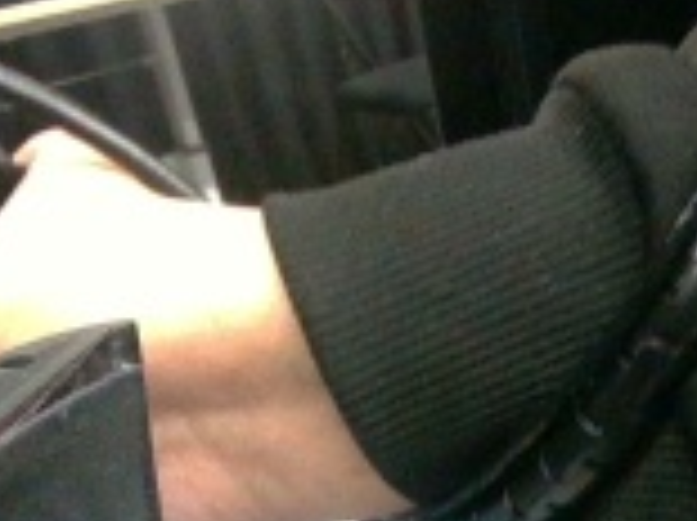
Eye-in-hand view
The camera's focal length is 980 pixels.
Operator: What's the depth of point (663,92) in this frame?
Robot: Roughly 158 mm.
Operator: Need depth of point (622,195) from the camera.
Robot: The camera is 157 mm from point (622,195).
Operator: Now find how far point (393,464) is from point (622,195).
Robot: Around 59 mm.
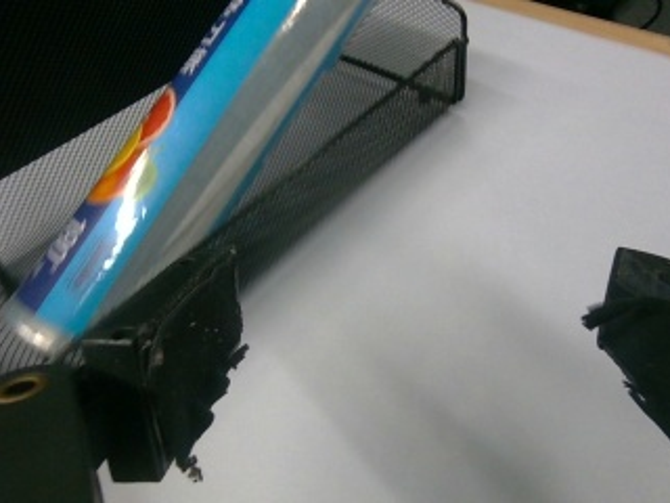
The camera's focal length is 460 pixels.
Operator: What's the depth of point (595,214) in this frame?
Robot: Roughly 246 mm.
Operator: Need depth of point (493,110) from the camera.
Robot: The camera is 317 mm from point (493,110).
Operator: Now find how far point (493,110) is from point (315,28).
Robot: Around 151 mm.
